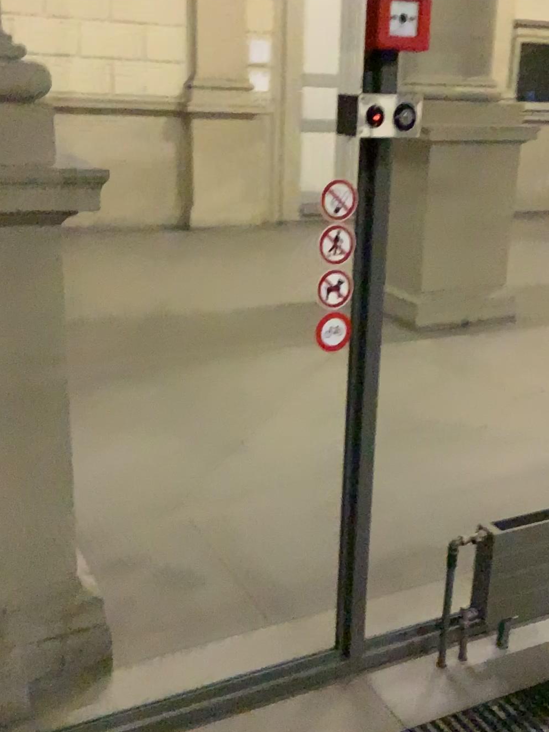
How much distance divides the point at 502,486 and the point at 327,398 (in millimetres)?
1201

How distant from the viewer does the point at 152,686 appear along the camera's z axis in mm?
2319

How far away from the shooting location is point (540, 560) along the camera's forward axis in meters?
2.46

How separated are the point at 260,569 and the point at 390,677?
685 mm

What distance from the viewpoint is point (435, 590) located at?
2.81 metres

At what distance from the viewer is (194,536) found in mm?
3139

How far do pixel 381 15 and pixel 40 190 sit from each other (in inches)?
33.2

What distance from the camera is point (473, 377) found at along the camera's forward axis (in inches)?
192

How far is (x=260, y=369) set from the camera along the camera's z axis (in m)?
4.88

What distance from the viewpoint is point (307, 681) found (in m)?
2.33

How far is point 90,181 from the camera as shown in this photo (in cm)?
204

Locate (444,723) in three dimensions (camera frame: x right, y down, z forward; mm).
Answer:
(423, 891, 2198)

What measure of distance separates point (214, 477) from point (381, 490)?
2.22 ft

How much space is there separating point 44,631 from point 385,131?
4.90 feet

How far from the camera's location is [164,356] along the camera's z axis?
5024 millimetres

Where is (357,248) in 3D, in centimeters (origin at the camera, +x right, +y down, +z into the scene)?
(19, -28, 207)

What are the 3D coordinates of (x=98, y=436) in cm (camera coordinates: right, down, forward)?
(-78, 31, 395)
